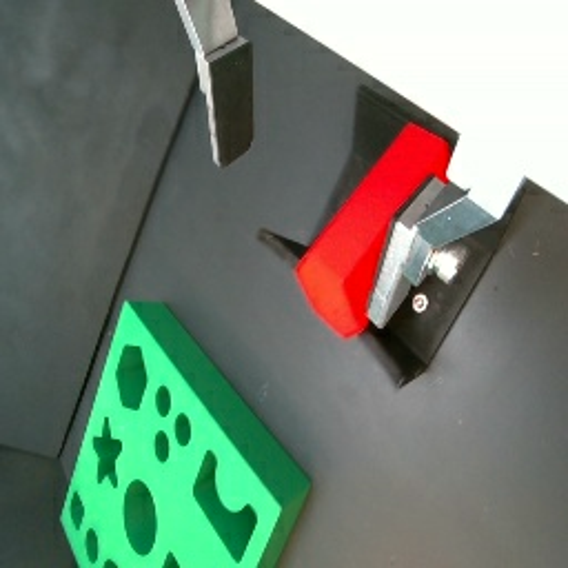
[INFO] the surface at [225, 132] z distance from camera: 6 in
[INFO] the surface at [254, 313] camera depth: 13 in
[INFO] estimated 3D distance, the surface at [156, 160] to the surface at [225, 132]: 12 in
[INFO] depth to the surface at [382, 529]: 10 in
[INFO] viewer distance to the surface at [444, 389]: 10 in
